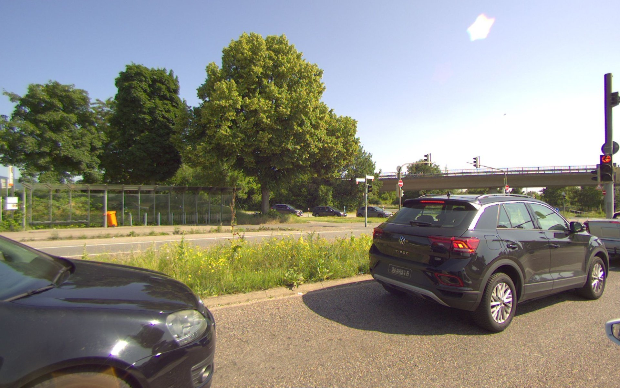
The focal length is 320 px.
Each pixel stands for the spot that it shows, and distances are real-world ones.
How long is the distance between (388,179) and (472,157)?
2742 centimetres

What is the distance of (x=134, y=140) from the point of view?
86.6 ft

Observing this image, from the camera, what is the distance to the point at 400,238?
4.05 m

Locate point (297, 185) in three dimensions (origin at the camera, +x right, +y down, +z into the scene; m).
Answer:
(-2.60, -1.83, 55.27)

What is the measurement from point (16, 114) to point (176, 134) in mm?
11153

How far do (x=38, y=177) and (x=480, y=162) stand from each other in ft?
129

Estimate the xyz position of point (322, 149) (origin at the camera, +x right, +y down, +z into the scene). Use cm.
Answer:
(72, -321, 2270)

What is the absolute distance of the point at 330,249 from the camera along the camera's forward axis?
21.2 feet

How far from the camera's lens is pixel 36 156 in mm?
22478

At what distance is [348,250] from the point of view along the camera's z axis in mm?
6504

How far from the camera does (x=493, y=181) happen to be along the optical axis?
59.7 meters

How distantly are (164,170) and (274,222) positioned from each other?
1241 cm

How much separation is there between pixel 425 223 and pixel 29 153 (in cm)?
2911

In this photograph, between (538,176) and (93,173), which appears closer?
(93,173)

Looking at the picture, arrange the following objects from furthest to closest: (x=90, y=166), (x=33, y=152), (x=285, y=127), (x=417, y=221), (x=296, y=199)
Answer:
(x=296, y=199)
(x=90, y=166)
(x=33, y=152)
(x=285, y=127)
(x=417, y=221)

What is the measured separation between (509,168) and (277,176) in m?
49.5

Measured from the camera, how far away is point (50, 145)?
22.7 meters

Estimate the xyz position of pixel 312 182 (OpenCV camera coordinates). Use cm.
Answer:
(6, -223, 5483)

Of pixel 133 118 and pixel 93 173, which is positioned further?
pixel 133 118

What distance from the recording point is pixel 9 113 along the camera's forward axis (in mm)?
23122

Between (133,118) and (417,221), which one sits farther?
(133,118)

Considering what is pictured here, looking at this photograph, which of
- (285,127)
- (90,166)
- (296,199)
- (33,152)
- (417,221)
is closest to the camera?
(417,221)

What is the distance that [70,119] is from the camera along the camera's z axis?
24.3 metres
